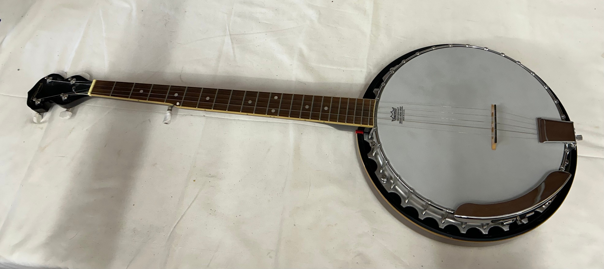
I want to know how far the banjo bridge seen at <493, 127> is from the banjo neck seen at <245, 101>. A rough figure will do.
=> Best guess: 40cm.
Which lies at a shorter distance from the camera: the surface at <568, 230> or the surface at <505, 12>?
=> Going with the surface at <568, 230>.
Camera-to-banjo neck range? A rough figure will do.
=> Its depth is about 62cm.
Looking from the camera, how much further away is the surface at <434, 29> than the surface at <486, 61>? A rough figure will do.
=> That's about 12cm.
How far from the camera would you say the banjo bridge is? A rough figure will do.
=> It's about 55cm away.
